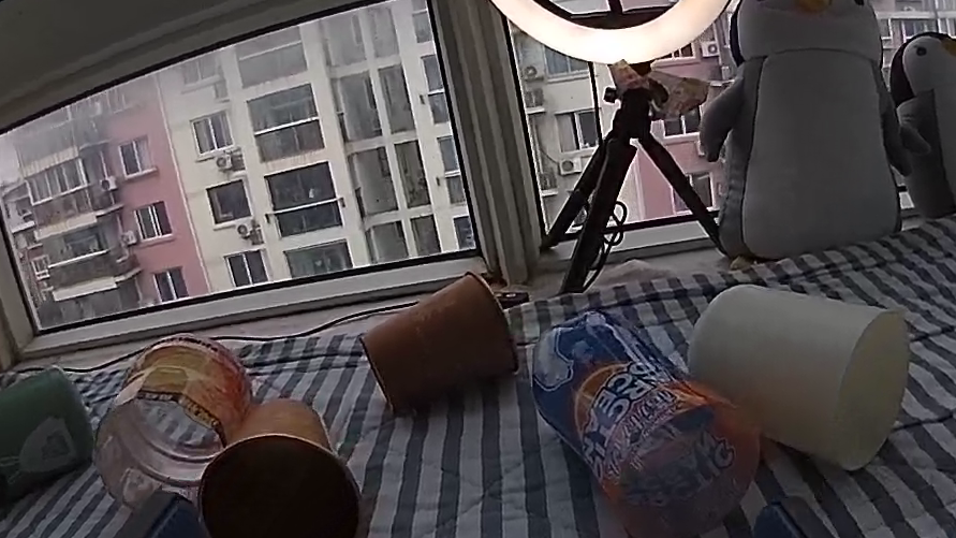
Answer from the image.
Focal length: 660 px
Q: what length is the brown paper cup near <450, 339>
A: Approx. 8.8 centimetres
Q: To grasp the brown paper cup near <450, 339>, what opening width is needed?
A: Approx. 6.1 centimetres
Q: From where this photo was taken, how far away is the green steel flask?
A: Approx. 39.0 centimetres
